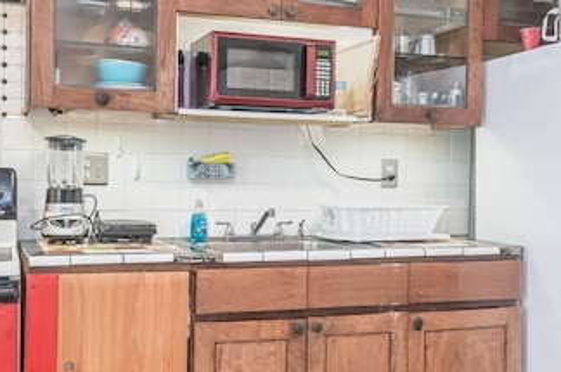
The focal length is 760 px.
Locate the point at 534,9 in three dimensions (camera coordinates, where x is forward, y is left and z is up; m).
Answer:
(3.02, -1.00, 0.70)

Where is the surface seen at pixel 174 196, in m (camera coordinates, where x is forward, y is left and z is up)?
(2.87, 0.40, -0.04)

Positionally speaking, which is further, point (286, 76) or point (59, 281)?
point (286, 76)

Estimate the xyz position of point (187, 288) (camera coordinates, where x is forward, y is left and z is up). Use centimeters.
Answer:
(230, 28, -31)

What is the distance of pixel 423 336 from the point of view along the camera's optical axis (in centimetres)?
259

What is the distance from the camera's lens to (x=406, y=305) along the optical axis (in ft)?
8.45

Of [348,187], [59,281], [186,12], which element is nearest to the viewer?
[59,281]

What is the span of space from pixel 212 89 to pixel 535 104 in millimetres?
1145

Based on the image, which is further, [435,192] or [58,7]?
[435,192]

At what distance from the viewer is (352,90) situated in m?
2.84

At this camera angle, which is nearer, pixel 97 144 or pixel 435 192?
pixel 97 144

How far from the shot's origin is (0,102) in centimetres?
266

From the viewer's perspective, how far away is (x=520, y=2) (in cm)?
300

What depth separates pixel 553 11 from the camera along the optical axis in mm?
2805

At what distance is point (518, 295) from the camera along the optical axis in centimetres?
275

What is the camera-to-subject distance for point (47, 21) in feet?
7.77

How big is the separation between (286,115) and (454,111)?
0.71 meters

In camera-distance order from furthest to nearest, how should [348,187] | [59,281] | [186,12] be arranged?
1. [348,187]
2. [186,12]
3. [59,281]

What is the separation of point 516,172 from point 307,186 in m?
0.80

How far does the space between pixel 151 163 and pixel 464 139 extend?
138 cm

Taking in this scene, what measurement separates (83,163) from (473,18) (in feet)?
5.09

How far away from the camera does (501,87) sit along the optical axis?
2.89m

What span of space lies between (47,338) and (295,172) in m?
1.25
